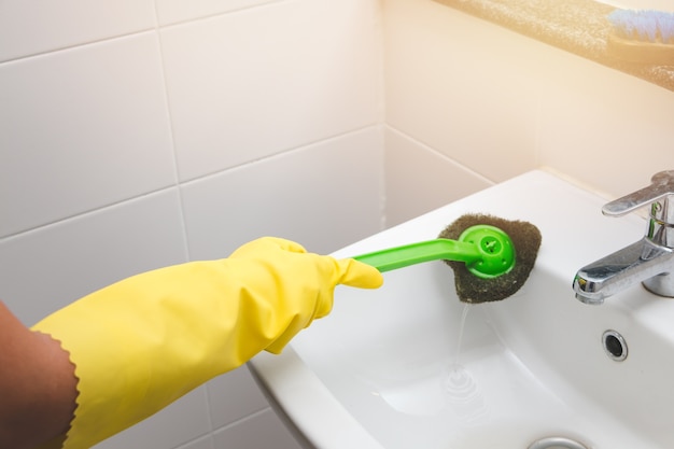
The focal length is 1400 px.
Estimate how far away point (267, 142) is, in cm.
169.1
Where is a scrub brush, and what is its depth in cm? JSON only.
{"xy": [472, 255], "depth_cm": 140.0}
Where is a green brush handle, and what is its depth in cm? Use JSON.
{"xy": [467, 249], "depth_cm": 140.1}
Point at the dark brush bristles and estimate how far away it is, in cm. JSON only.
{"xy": [504, 281], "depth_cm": 139.8}
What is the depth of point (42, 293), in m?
1.608
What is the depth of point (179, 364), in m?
1.209
